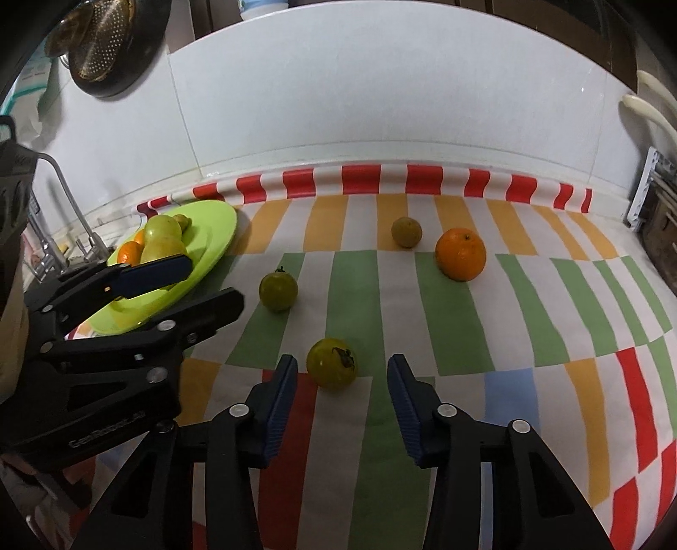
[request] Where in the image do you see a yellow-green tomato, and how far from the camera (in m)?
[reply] <332, 363>, 0.132 meters
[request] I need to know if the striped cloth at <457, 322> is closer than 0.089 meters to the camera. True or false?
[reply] false
